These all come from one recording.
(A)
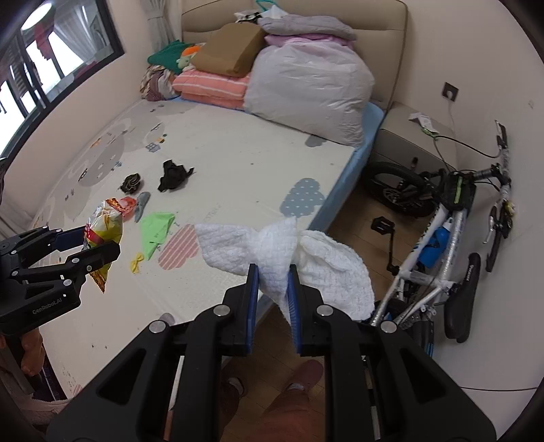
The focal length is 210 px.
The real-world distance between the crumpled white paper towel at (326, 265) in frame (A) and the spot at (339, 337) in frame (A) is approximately seven centimetres.
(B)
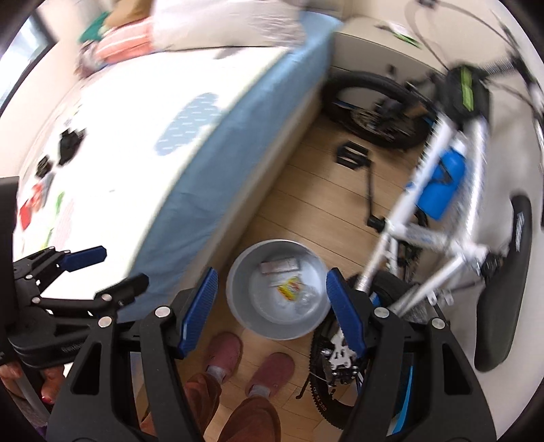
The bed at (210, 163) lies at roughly thirty-four centimetres from the camera.
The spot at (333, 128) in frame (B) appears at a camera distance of eighty-seven centimetres.
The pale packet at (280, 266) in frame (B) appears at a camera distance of sixty-seven centimetres.
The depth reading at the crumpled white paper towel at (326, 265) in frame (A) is thirteen centimetres.
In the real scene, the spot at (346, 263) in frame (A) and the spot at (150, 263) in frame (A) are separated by sixty-one centimetres, point to point.
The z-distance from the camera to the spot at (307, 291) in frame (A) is nine centimetres.
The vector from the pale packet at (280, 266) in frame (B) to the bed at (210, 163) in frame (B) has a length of forty-four centimetres.
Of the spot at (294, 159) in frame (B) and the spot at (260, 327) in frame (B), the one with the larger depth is the spot at (294, 159) in frame (B).
